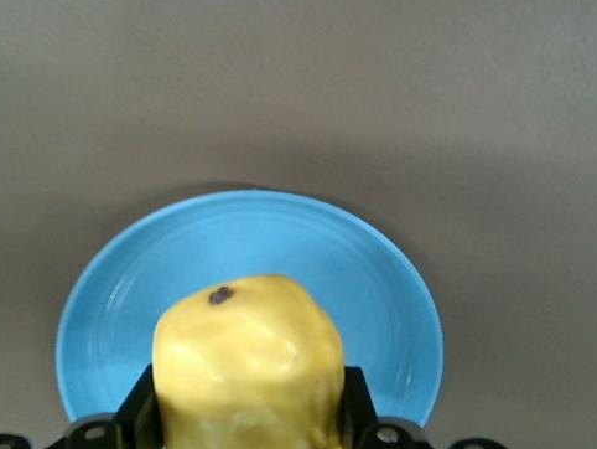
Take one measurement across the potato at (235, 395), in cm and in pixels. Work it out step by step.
Real size ≈ 5.4 cm
Edges: (158, 400), (342, 389)
Apparent size = sqrt((342 - 158)^2 + (400 - 389)^2) = 184 px
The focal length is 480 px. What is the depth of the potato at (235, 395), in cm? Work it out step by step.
Depth = focal length * real size / apparent size = 480 * 5.4 / 184 = 14.1 cm
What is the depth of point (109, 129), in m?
0.227
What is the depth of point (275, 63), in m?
0.223
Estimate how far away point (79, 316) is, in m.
0.234
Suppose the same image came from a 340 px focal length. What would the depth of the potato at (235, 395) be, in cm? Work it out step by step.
Depth = focal length * real size / apparent size = 340 * 5.4 / 184 = 10.0 cm
